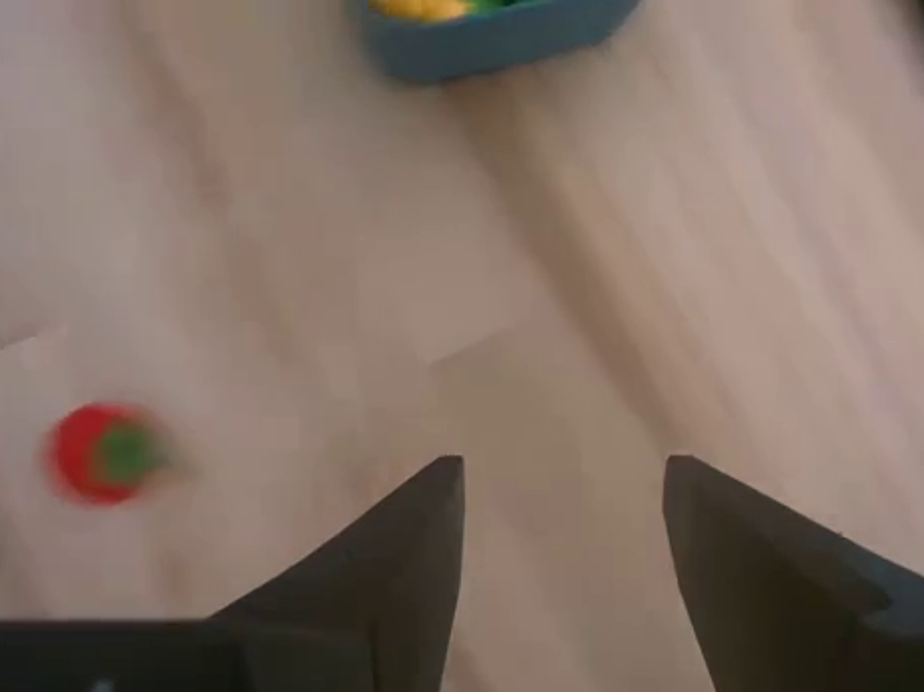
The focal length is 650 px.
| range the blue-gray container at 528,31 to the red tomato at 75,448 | 25.0cm |
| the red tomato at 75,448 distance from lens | 23.4cm |
